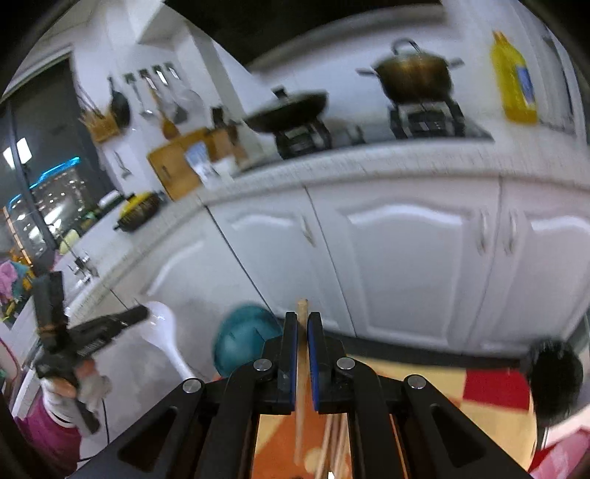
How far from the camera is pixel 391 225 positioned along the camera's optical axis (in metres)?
0.49

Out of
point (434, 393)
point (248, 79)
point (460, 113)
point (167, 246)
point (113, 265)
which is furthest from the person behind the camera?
point (248, 79)

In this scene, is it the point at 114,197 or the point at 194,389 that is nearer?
the point at 194,389

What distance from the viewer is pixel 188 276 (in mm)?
764

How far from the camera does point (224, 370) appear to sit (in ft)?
0.99

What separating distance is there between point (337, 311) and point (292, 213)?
0.43 m

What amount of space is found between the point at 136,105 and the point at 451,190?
126.8 centimetres

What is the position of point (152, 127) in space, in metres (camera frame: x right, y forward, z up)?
(-0.691, 0.785, 0.644)

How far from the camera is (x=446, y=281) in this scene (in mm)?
496

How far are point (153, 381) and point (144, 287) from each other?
36.7 cm

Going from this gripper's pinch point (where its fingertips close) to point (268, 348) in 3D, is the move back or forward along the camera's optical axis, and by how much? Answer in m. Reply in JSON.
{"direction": "back", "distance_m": 0.037}

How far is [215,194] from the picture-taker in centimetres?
68.8

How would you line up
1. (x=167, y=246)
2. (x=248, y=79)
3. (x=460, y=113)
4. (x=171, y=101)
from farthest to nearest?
1. (x=248, y=79)
2. (x=171, y=101)
3. (x=167, y=246)
4. (x=460, y=113)

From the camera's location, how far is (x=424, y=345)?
28.21 inches

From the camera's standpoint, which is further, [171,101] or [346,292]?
[171,101]

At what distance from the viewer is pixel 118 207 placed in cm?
91.4

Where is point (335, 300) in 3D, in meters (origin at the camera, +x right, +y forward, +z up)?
(0.136, 0.799, -0.138)

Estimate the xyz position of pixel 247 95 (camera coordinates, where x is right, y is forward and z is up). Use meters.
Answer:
(-0.261, 0.952, 0.885)

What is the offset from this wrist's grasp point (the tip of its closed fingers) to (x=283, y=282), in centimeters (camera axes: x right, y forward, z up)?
(-5.6, 76.4, -4.6)

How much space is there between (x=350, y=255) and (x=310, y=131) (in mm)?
482

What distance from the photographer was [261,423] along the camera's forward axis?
1.036ft

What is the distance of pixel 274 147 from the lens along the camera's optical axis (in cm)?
111.7

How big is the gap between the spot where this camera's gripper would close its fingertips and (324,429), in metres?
0.27

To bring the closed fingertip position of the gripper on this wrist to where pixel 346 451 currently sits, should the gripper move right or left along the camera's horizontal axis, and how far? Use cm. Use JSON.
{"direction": "right", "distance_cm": 6.9}

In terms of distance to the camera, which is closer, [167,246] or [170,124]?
[167,246]

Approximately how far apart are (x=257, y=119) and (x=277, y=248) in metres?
0.45

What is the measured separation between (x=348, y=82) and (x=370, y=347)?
44.19 inches
